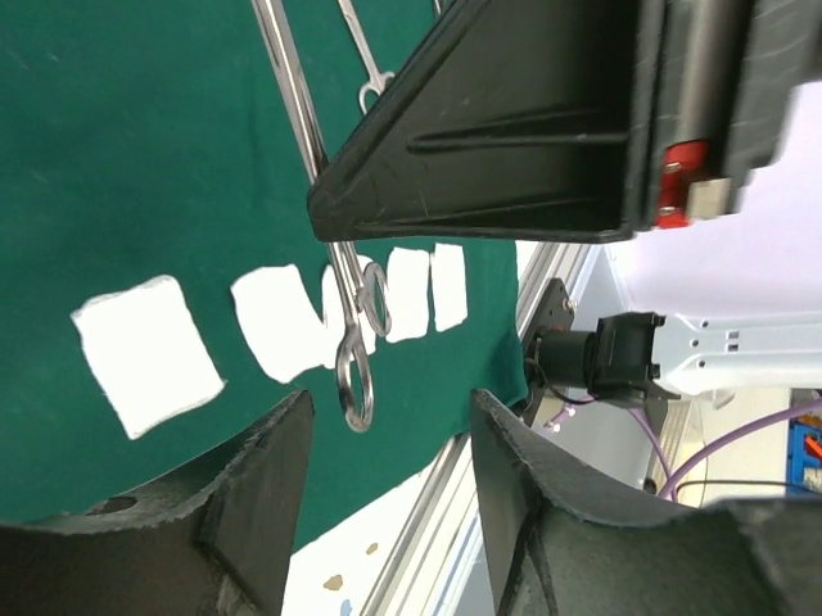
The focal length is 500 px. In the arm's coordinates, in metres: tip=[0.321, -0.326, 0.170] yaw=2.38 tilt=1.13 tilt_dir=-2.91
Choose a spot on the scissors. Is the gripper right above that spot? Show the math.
Scissors: pixel (361, 288)
Going straight down, the gripper lands at: (164, 363)
Offset right in the image ≈ 0.002 m
Offset up in the image ≈ 0.032 m
Image right, in the arm's axes = (cos(yaw), sin(yaw)) = (cos(2.38), sin(2.38)) = (-0.724, 0.690)
Image up, in the arm's axes = (-sin(yaw), cos(yaw)) = (-0.690, -0.724)
Move = offset right * image right + offset up * image up = 0.002 * (-0.724, 0.690) + 0.032 * (-0.690, -0.724) = (-0.024, -0.022) m
Goal = tip + move = (0.321, -0.326) + (-0.024, -0.022) = (0.297, -0.348) m
Distance to move = sqrt((-0.024)^2 + (-0.022)^2) = 0.033 m
Lined up (within 0.02 m)? 0.033 >= 0.02, so no
